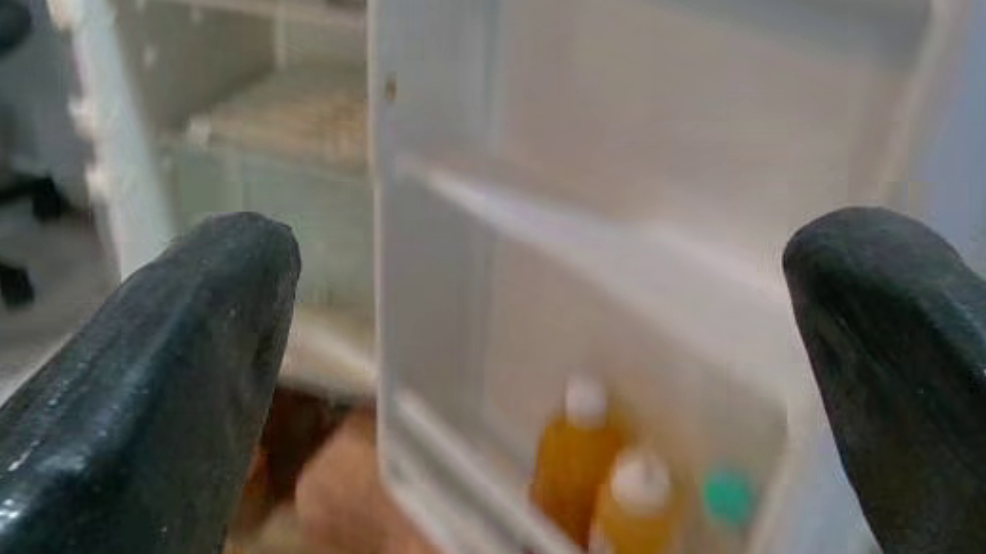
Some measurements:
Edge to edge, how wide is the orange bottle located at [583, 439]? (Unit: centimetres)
4.9
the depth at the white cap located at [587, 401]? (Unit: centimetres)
53.3
